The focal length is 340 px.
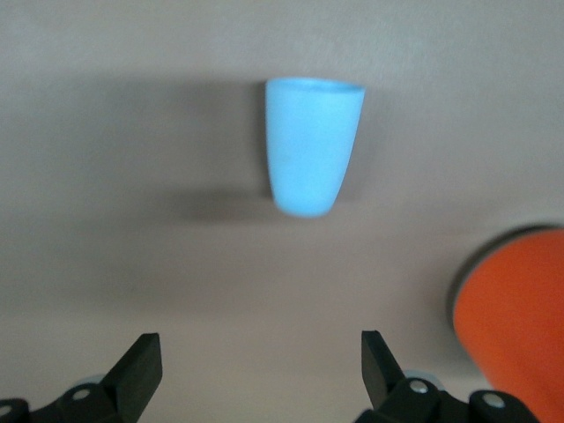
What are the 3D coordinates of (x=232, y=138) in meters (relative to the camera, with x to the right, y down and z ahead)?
(-0.049, -0.071, 0.325)

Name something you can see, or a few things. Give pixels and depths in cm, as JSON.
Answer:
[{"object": "cup", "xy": [310, 145], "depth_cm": 25.5}]

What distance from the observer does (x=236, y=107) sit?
1.029ft

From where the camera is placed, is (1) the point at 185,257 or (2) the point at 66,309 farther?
(2) the point at 66,309

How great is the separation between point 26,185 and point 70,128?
0.266 feet

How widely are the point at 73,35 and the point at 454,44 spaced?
1.082ft

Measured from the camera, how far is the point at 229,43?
0.965 ft

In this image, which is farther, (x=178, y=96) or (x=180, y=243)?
(x=180, y=243)

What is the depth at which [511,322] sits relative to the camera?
0.294 metres

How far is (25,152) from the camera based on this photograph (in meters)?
0.331

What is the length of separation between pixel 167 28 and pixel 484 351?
16.15 inches

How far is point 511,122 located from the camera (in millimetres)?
315

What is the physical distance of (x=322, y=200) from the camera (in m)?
0.288

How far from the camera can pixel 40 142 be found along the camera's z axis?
328mm

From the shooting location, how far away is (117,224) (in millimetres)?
359

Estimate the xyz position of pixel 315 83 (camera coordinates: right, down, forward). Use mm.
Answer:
(28, -116, 305)

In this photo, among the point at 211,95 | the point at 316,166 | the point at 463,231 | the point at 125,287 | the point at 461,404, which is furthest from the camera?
the point at 125,287

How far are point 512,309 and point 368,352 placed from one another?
0.237m
